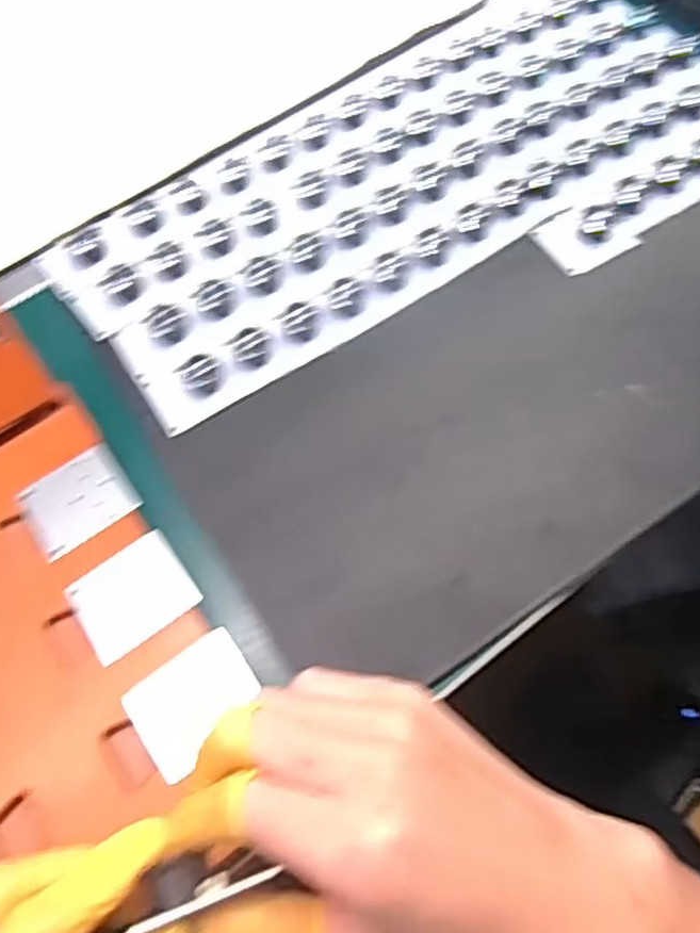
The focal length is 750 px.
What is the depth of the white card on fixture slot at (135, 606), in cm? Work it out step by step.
Edge pixels: (83, 631), (181, 564)
Real size ≈ 5.6 cm
Apparent size = √((181 - 83)² + (631 - 564)²) = 119 px
Distance = focal length · real size / apparent size = 750 · 5.6 / 119 = 35.3 cm
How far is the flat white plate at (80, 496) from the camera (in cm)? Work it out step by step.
Edge pixels: (31, 531), (121, 473)
Real size ≈ 5.5 cm
Apparent size = √((121 - 31)² + (531 - 473)²) = 107 px
Distance = focal length · real size / apparent size = 750 · 5.5 / 107 = 38.6 cm
